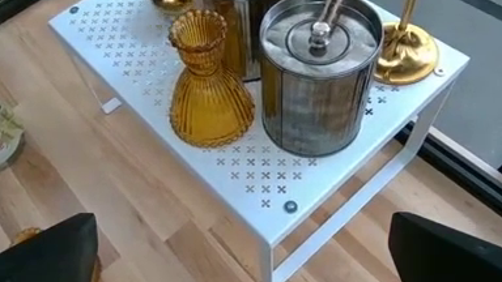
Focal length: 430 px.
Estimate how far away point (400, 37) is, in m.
0.334
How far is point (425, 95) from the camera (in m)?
0.330
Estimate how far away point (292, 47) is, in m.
0.260
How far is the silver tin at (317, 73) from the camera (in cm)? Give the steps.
Physical size ≈ 6.6 cm
Edge pixels: (262, 73), (371, 73)
Size in the image = 371 − 262 = 109 px
Distance from the camera = focal length × physical size ÷ size in the image = 430 × 6.6 ÷ 109 = 26.0 cm
